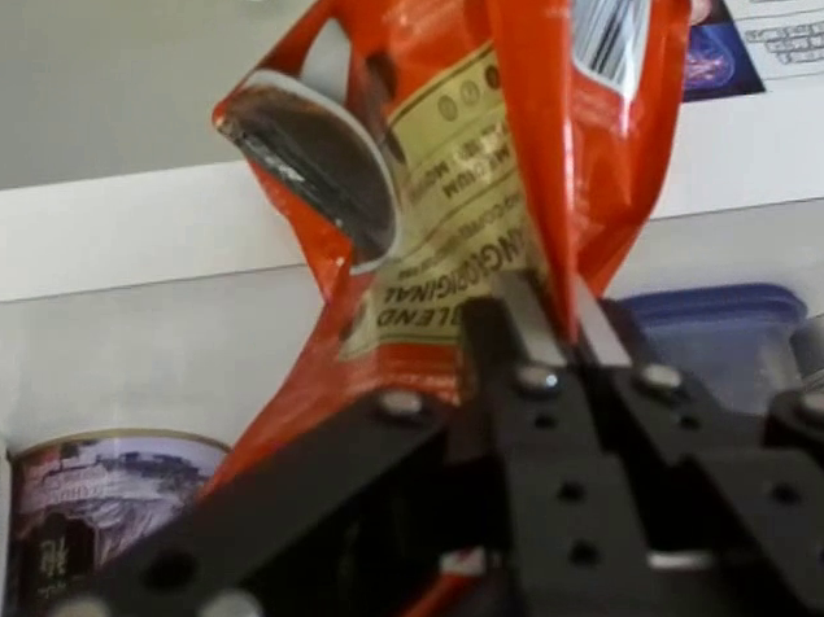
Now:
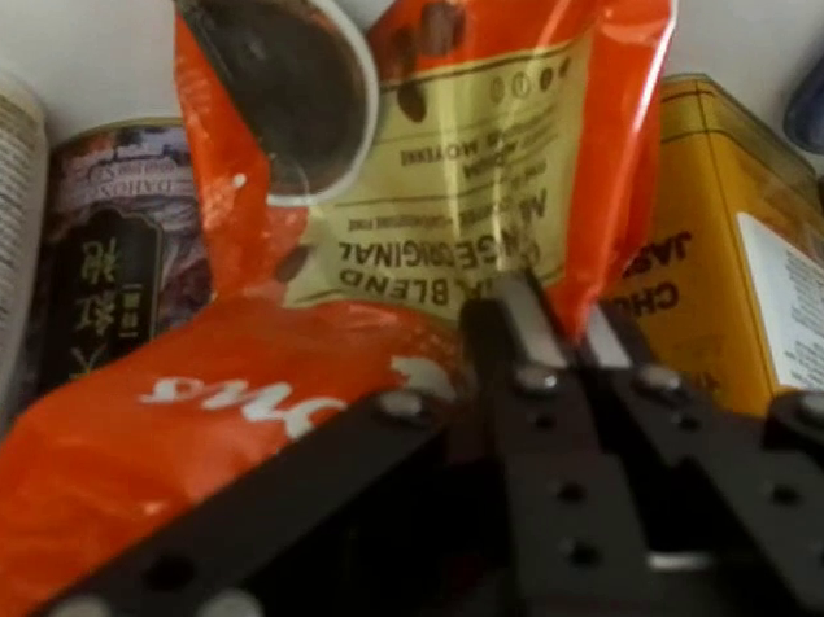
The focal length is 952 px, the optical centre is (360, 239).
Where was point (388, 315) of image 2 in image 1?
out of view
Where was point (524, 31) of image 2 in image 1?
hidden
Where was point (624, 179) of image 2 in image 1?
moved
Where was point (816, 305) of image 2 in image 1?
hidden
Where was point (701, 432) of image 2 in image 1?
on the gripper
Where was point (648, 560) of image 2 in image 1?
on the gripper
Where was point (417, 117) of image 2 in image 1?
hidden
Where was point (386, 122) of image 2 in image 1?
hidden
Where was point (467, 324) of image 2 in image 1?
on the gripper
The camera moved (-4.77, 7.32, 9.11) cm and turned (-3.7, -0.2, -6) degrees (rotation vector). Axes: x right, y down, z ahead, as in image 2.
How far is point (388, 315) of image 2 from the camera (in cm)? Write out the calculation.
In image 1: out of view, so can't triangulate
Depth ~ 17.1 cm
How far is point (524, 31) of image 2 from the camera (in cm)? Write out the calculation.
In image 1: hidden, so can't triangulate
Depth ~ 16.4 cm
